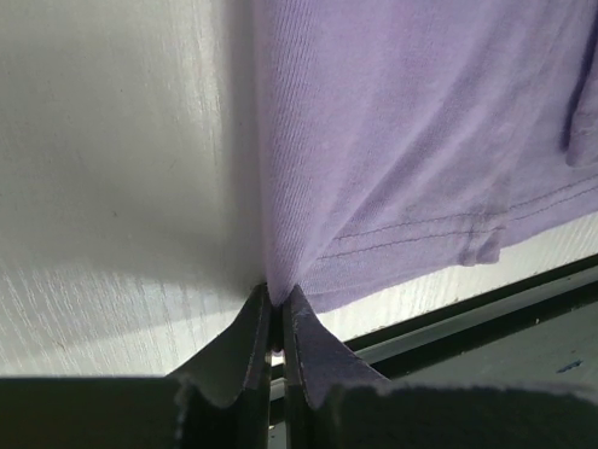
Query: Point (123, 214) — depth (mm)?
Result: 117 mm
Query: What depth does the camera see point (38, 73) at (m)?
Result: 0.092 m
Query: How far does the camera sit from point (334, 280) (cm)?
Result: 16.2 cm
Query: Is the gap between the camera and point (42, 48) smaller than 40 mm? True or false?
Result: false
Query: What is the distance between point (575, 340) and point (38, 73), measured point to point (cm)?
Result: 30.8 cm
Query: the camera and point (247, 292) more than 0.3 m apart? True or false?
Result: false
